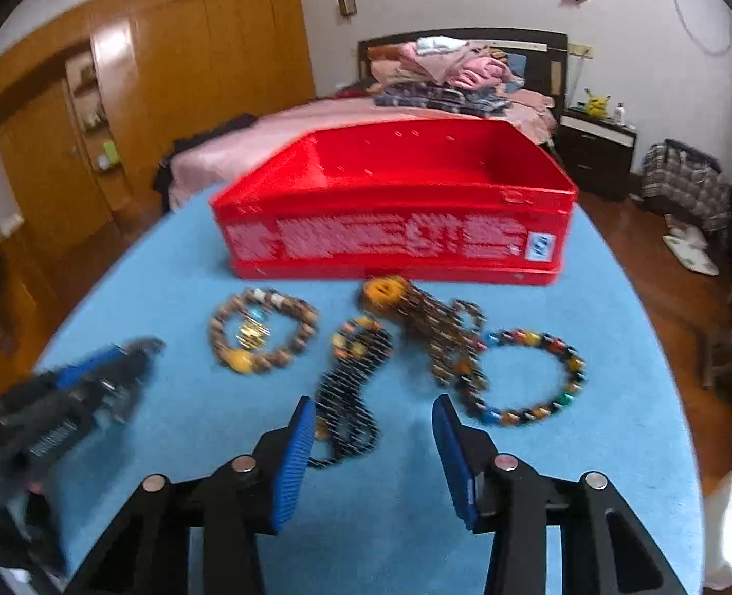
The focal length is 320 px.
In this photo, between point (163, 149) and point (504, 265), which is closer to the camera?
point (504, 265)

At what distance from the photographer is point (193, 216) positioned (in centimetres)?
39.4

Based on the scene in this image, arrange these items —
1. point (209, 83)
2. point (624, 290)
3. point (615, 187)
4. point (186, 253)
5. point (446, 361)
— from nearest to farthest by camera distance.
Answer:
1. point (446, 361)
2. point (624, 290)
3. point (186, 253)
4. point (615, 187)
5. point (209, 83)

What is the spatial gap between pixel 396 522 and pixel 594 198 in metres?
2.00

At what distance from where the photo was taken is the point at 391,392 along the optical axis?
0.15 m

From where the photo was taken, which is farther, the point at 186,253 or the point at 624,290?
the point at 186,253

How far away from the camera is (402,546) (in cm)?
9.1

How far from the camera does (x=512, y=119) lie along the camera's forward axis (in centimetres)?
125.3

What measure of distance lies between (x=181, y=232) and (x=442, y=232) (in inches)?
13.28

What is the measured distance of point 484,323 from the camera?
17.1 centimetres

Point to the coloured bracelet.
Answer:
(533, 378)

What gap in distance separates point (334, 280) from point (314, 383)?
85 mm

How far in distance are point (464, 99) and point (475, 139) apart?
3.348ft

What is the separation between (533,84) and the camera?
1.56 meters

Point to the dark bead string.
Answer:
(353, 398)

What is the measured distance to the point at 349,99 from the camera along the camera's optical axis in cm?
199.6

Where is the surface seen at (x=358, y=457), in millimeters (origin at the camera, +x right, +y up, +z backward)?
(-4, -68, -123)

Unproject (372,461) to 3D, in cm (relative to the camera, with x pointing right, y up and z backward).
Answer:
(0.3, -6.9, -12.1)

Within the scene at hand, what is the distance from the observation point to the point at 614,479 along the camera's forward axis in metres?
0.09
